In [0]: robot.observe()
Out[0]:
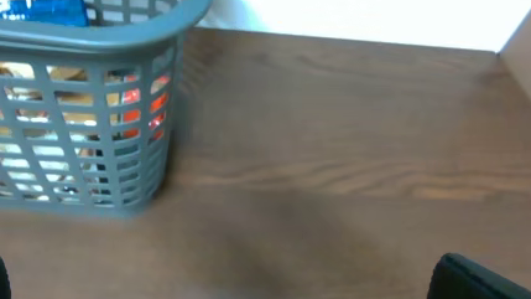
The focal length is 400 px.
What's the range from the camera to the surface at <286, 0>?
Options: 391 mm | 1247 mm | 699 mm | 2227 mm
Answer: 699 mm
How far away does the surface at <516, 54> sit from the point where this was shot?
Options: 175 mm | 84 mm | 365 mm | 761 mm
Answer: 761 mm
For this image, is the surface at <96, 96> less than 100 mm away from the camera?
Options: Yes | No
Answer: No
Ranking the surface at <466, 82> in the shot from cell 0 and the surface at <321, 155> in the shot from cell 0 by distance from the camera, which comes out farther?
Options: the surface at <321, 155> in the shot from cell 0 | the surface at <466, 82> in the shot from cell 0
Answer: the surface at <466, 82> in the shot from cell 0
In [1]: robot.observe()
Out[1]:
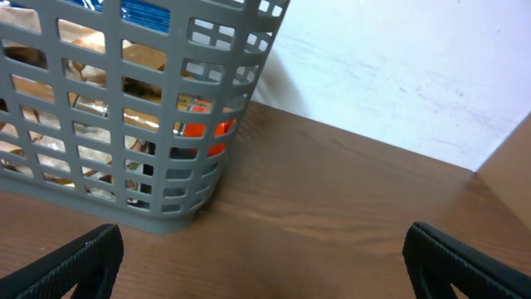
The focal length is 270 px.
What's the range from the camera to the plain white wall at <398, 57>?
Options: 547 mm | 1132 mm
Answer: 547 mm
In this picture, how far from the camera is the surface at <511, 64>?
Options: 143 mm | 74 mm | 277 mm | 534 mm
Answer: 534 mm
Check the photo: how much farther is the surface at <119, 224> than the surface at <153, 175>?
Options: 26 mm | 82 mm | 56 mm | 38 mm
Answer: 56 mm
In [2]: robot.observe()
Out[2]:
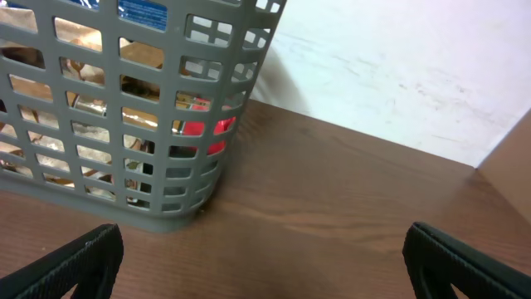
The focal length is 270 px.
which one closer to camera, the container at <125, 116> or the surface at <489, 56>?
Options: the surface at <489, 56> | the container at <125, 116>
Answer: the container at <125, 116>
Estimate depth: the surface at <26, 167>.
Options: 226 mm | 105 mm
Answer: 226 mm
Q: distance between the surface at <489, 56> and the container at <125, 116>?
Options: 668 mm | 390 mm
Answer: 668 mm
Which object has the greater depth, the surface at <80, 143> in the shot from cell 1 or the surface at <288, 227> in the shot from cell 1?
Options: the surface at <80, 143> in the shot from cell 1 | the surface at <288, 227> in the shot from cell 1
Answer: the surface at <288, 227> in the shot from cell 1
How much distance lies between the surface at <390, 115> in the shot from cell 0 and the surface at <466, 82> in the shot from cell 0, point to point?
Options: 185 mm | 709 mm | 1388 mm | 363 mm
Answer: 185 mm
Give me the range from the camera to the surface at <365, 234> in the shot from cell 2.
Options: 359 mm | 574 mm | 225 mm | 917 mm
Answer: 359 mm
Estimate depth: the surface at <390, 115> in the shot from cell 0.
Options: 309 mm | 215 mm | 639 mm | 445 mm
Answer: 639 mm
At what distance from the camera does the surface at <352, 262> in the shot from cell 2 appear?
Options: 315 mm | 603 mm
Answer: 315 mm
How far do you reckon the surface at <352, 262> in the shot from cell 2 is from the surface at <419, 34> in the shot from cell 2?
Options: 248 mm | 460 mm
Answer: 460 mm
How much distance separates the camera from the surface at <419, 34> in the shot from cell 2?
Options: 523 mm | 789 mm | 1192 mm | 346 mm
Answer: 523 mm
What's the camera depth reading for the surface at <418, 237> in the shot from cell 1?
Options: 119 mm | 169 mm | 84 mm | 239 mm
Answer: 84 mm
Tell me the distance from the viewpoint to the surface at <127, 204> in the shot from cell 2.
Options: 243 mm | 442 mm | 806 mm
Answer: 243 mm
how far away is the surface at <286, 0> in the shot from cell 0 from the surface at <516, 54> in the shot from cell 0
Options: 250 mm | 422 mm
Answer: 422 mm
